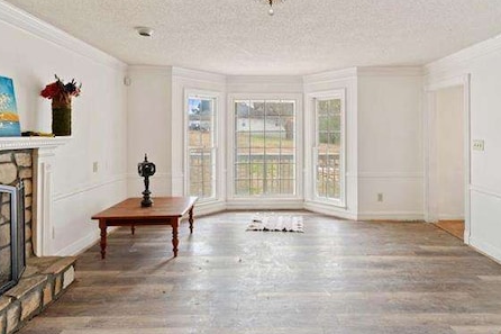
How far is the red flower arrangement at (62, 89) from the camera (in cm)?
305.9
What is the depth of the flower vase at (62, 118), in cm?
309.0
